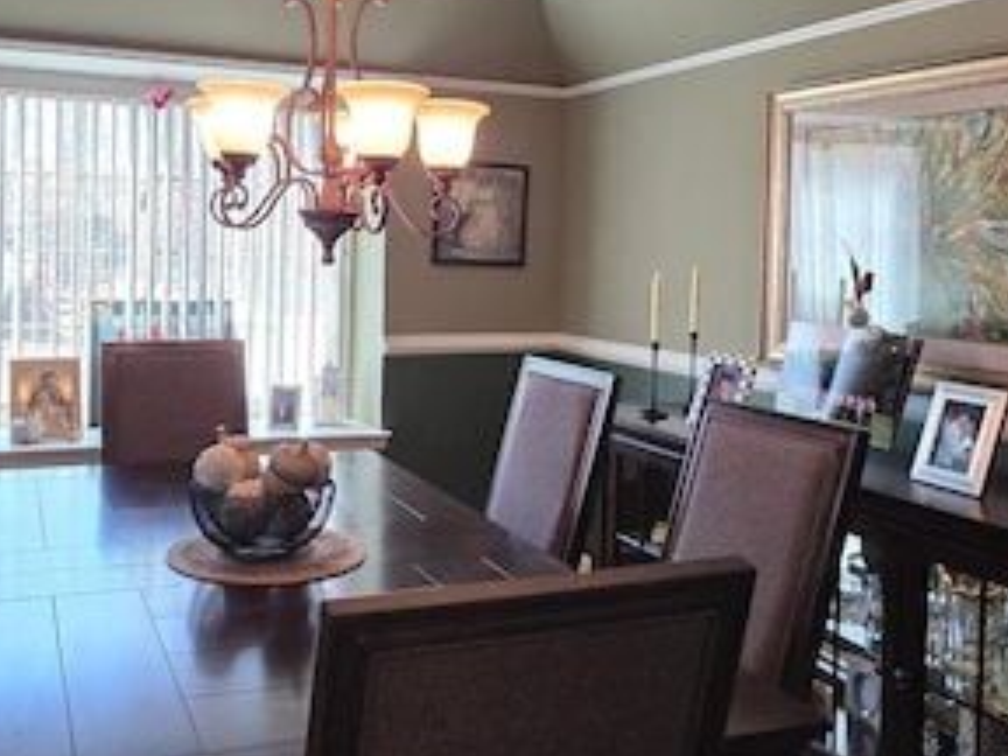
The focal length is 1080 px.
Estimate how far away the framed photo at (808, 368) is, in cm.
306.4
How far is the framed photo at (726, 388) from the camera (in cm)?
328.7
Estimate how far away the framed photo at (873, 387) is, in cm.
282.2
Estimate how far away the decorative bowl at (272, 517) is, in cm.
208.0
